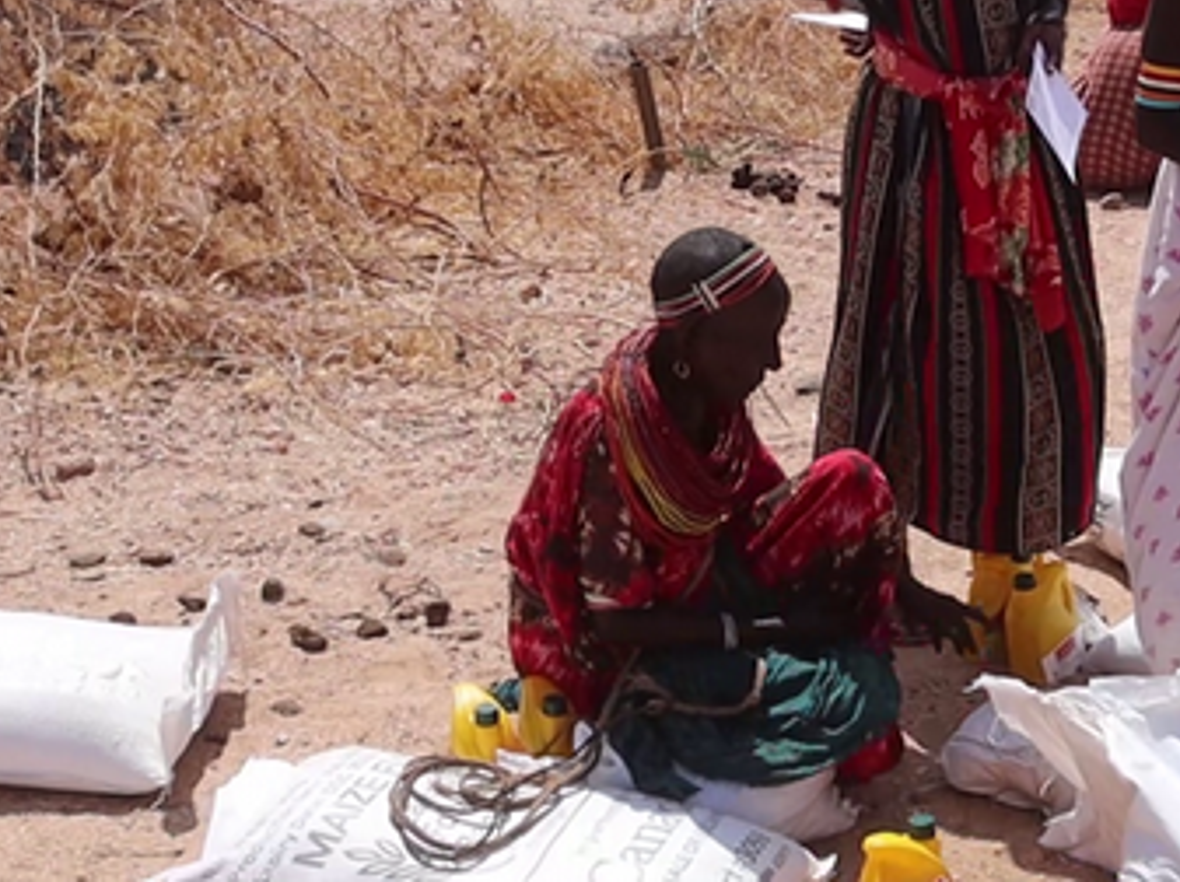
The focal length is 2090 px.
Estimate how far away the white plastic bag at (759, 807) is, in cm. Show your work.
Edges: (589, 783), (854, 804)
Actual size: about 37.7 cm
Size in pixels = sqrt((854 - 589)^2 + (804 - 783)^2) = 266 px
Depth = focal length * actual size / size in pixels = 2090 * 37.7 / 266 = 296.2 cm
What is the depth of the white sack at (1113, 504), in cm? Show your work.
Edges: (1113, 446), (1113, 560)
Actual size: about 22.4 cm
Size in pixels = 560 - 446 = 114 px
Depth = focal length * actual size / size in pixels = 2090 * 22.4 / 114 = 410.7 cm
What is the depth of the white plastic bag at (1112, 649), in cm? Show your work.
Edges: (1081, 667), (1151, 667)
Actual size: about 11.9 cm
Size in pixels = 1151 - 1081 = 70 px
Depth = focal length * actual size / size in pixels = 2090 * 11.9 / 70 = 355.3 cm
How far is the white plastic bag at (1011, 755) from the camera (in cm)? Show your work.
Edges: (967, 714), (1064, 811)
Actual size: about 21.0 cm
Size in pixels = sqrt((1064 - 967)^2 + (811 - 714)^2) = 137 px
Depth = focal length * actual size / size in pixels = 2090 * 21.0 / 137 = 320.4 cm
